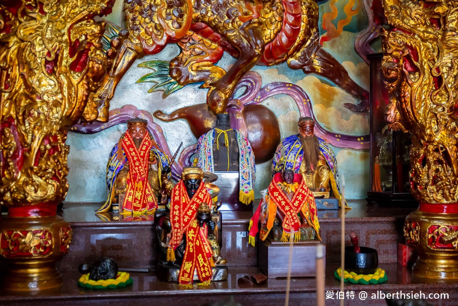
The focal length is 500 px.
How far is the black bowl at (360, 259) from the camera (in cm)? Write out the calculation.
Edge pixels: (344, 260), (378, 260)
Real span ~ 23.7 cm
Span in pixels = 378 - 344 = 34 px
Depth = focal length * real span / span in pixels = 500 * 23.7 / 34 = 348.5 cm
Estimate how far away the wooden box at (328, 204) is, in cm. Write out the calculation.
Edge pixels: (315, 204), (338, 203)
Real span ~ 21.6 cm
Span in pixels = sqrt((338 - 315)**2 + (204 - 203)**2) = 23 px
Depth = focal length * real span / span in pixels = 500 * 21.6 / 23 = 469.6 cm
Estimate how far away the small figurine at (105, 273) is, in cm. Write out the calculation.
Edge pixels: (77, 281), (133, 281)
Real span ~ 37.1 cm
Span in pixels = 133 - 77 = 56 px
Depth = focal length * real span / span in pixels = 500 * 37.1 / 56 = 331.2 cm
